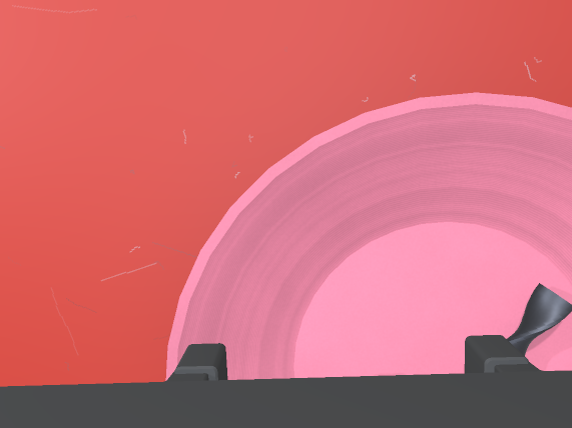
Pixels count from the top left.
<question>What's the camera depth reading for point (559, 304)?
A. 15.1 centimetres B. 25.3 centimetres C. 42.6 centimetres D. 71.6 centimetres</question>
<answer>A. 15.1 centimetres</answer>
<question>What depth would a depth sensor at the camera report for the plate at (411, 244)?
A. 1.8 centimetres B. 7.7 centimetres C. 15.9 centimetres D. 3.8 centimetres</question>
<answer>C. 15.9 centimetres</answer>
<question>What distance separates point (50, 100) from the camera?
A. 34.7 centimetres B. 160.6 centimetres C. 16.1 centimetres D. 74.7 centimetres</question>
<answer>C. 16.1 centimetres</answer>
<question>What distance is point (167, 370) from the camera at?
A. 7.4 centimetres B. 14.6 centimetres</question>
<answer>B. 14.6 centimetres</answer>
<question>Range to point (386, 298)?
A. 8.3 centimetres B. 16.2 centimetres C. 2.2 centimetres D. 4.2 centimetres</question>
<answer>B. 16.2 centimetres</answer>
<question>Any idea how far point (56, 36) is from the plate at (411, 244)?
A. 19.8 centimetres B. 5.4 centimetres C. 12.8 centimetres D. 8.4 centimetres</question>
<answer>C. 12.8 centimetres</answer>
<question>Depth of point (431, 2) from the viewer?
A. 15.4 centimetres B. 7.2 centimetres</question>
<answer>A. 15.4 centimetres</answer>
